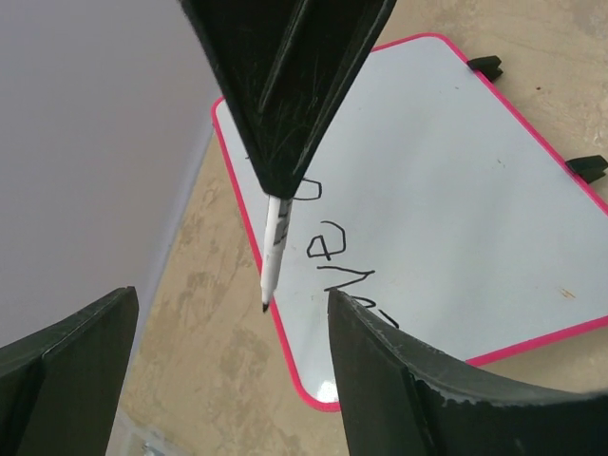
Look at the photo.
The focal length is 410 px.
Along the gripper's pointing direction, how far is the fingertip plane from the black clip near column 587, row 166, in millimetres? 180 millimetres
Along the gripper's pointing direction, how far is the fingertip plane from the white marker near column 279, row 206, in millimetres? 38 millimetres
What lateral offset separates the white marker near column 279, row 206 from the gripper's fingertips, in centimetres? 2.0 centimetres right
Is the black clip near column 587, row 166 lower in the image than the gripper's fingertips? no
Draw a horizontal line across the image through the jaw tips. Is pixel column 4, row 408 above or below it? below
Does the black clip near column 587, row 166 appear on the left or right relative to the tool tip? right
